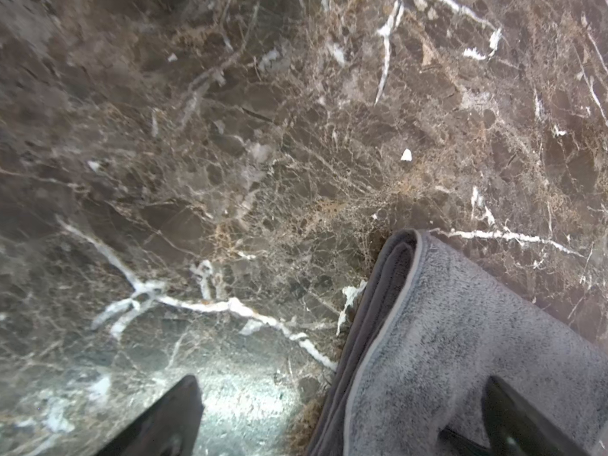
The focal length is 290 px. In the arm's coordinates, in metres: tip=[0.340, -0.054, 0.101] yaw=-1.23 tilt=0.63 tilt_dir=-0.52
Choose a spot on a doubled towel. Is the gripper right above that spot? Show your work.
Doubled towel: pixel (443, 330)
Where the gripper would land: (259, 306)
Offset right in the image ≈ 0.130 m
Offset up in the image ≈ -0.030 m
Image right, in the arm's axes = (cos(yaw), sin(yaw)) = (cos(-1.23), sin(-1.23)) = (0.334, -0.942)
Image up, in the arm's axes = (-sin(yaw), cos(yaw)) = (0.942, 0.334)
Move = offset right · image right + offset up · image up = 0.130 · (0.334, -0.942) + (-0.030) · (0.942, 0.334) = (0.015, -0.132) m
Target = tip + move = (0.340, -0.054) + (0.015, -0.132) = (0.355, -0.186) m
Distance to move = √(0.015² + (-0.132)²) = 0.133 m
Lined up (within 0.02 m)? 0.133 ≥ 0.02, so no
